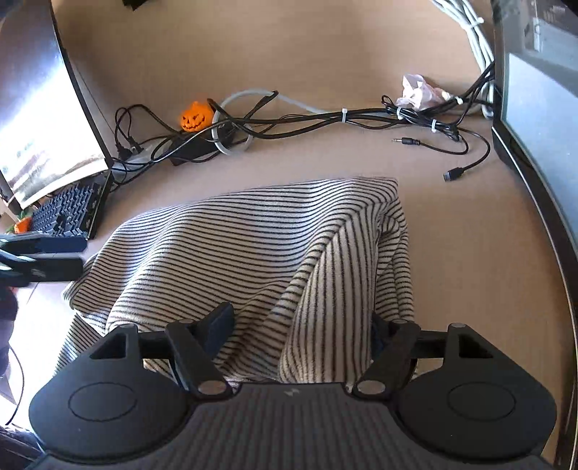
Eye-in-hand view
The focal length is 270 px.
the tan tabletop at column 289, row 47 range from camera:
29 cm
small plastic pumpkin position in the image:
column 195, row 116
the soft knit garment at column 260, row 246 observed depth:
15 cm
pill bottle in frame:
false
